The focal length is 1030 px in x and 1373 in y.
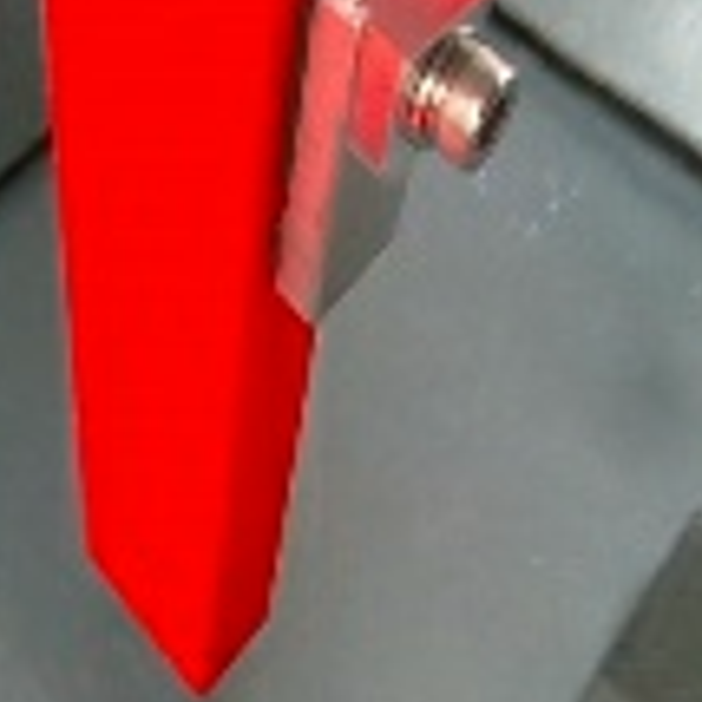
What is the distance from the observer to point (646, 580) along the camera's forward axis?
12.01 inches

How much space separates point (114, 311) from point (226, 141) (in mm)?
48

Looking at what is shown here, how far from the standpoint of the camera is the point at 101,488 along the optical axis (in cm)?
20.5

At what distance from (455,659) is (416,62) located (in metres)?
0.19

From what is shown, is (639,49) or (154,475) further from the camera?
(639,49)

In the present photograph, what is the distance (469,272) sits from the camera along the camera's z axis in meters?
0.34

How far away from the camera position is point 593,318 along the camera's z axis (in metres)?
0.34

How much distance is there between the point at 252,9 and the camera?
11.3 centimetres

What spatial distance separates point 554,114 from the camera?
0.38m

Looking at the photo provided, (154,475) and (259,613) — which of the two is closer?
(154,475)

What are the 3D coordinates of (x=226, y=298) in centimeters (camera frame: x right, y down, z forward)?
(-1.8, -0.6, 14.4)

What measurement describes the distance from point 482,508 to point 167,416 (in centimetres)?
15.0

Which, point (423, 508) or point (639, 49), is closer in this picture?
point (423, 508)

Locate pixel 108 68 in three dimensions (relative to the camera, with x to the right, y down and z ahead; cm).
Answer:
(-3.3, -2.9, 13.9)

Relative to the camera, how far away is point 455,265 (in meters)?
0.34

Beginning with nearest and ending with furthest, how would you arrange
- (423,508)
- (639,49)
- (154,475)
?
1. (154,475)
2. (423,508)
3. (639,49)

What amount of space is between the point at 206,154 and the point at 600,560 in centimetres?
20.3

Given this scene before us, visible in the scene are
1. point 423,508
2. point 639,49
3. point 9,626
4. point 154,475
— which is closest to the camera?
point 154,475

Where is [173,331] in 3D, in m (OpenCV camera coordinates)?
(-0.028, -0.002, 0.159)

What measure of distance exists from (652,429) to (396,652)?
10.1 cm

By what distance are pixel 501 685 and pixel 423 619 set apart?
0.92 inches

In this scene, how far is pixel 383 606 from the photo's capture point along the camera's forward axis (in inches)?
11.21

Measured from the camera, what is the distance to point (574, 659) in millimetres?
290
